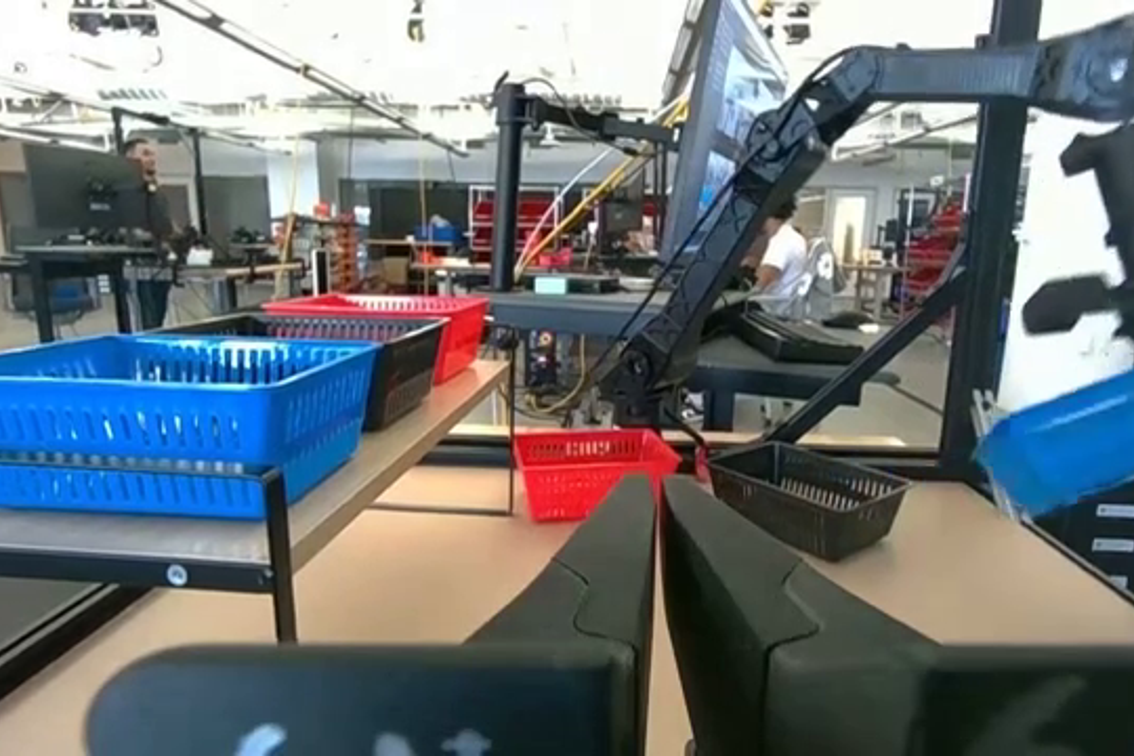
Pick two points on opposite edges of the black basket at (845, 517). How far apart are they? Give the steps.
Real size ≈ 16.3 cm
Edge pixels: (711, 472), (890, 527)
Size in the image = √((890 - 711)² + (527 - 472)²) = 187 px
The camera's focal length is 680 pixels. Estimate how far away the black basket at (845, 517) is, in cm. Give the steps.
Distance from the camera = focal length · real size / size in the image = 680 · 16.3 / 187 = 59.3 cm
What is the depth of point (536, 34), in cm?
379.3
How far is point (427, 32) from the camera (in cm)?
380.2
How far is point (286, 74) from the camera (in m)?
3.918
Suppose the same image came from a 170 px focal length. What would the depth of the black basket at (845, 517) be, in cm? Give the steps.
Distance from the camera = focal length · real size / size in the image = 170 · 16.3 / 187 = 14.8 cm
